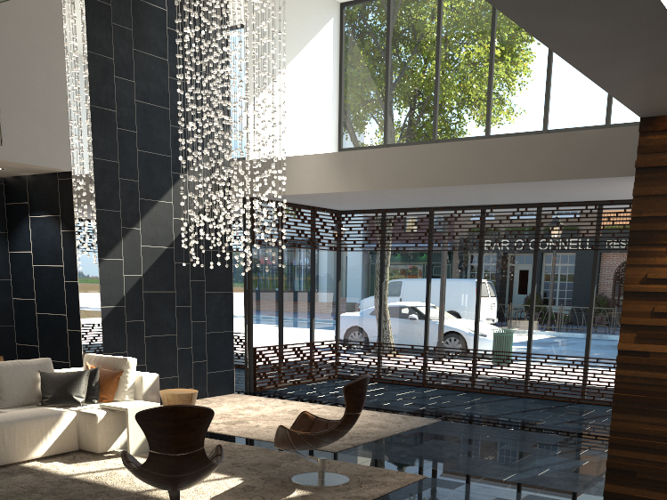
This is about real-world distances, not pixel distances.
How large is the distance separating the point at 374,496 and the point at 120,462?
2496mm

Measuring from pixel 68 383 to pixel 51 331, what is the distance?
2.20 metres

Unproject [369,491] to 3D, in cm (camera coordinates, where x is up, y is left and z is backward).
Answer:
(-189, -28, -591)

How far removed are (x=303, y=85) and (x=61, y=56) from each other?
171 inches

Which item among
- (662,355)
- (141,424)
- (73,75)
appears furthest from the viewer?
(73,75)

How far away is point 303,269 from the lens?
1267 cm

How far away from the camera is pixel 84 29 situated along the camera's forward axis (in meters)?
9.47

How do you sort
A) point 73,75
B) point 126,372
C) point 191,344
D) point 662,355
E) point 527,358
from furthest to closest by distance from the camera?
point 527,358 → point 191,344 → point 73,75 → point 126,372 → point 662,355

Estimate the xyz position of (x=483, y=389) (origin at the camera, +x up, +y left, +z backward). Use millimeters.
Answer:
(-2092, -2325, -11706)

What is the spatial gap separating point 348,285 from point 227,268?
2756mm

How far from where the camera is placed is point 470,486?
6.15 metres

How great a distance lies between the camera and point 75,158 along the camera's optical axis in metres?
9.24

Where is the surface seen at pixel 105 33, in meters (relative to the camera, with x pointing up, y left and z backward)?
(2.34, 2.57, -9.71)

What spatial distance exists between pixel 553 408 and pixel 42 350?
265 inches

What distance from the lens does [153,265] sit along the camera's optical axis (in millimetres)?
10096

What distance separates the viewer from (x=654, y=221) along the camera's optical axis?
5561 mm

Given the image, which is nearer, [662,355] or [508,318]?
[662,355]

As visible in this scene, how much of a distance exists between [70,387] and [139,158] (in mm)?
3510

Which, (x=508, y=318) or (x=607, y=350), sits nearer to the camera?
(x=607, y=350)

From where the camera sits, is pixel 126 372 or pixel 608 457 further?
pixel 126 372

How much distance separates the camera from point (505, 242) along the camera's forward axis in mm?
11682

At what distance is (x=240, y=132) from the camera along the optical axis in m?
9.19

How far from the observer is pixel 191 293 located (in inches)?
418
